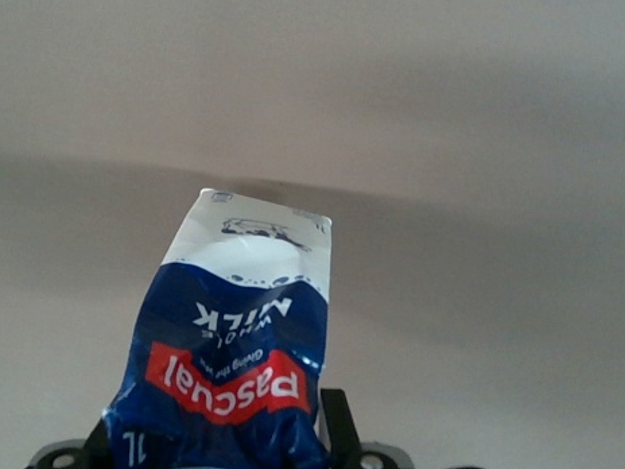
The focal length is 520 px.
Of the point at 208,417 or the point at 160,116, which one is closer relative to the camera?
the point at 208,417

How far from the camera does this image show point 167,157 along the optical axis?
0.329m

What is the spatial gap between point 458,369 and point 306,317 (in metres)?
0.292

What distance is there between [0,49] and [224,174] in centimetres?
15.3

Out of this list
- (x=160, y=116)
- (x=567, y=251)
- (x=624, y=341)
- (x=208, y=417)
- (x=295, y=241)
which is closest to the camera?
(x=208, y=417)

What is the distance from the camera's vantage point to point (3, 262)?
0.362 m

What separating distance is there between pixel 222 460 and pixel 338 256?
257 millimetres

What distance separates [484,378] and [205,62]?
1.047ft

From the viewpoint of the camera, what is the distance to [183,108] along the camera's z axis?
315 mm

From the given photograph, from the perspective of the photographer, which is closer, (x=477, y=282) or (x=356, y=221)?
(x=356, y=221)

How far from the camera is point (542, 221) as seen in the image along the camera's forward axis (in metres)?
0.361

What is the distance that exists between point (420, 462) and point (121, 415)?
16.35 inches

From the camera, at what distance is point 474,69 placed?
1.019 ft

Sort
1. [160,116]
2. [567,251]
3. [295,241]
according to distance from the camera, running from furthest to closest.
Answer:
[567,251] > [160,116] > [295,241]

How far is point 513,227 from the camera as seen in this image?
1.188 ft

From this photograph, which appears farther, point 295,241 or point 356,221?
point 356,221

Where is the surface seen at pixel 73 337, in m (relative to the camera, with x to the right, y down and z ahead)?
(-0.189, 0.081, 0.397)

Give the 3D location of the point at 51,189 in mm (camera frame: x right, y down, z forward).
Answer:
(-175, -30, 336)

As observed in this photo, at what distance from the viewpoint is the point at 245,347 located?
14.6 centimetres

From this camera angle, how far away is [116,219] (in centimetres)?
34.9

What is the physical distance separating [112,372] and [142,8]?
0.282 meters

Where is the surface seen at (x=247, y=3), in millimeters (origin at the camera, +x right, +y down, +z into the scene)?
(-37, -130, 288)

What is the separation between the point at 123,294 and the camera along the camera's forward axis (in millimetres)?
379
